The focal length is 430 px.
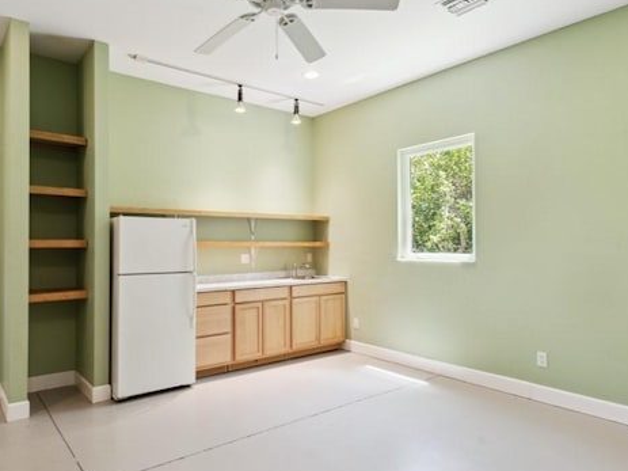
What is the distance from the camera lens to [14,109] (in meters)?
3.19

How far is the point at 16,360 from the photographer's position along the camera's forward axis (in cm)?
311

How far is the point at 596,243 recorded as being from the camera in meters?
3.49

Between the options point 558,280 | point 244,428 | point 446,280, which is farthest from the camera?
point 446,280

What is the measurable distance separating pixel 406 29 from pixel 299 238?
2.97 m

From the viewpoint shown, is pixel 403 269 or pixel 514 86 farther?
pixel 403 269

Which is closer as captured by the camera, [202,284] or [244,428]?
[244,428]

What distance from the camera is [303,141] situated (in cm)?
594

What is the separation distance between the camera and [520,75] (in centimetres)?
398

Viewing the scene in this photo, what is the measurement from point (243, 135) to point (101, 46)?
1.97 meters

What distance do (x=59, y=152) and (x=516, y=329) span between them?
4531 mm

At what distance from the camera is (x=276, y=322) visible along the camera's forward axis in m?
4.72

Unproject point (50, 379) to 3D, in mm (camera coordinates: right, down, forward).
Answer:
(-2494, 1364, 3799)

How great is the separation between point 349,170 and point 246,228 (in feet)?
4.94

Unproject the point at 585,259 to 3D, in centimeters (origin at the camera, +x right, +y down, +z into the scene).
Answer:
(212, 20, 355)

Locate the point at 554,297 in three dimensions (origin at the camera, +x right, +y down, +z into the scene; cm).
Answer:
(198, 53, 370)

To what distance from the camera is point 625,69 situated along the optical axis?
341 centimetres

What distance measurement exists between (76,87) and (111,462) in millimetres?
3424

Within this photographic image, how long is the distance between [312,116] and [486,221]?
2.87m

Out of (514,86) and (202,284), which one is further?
(202,284)

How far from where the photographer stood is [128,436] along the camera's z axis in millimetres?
2847

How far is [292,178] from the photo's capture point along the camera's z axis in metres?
5.80

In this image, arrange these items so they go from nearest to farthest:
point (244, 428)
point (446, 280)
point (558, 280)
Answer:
1. point (244, 428)
2. point (558, 280)
3. point (446, 280)
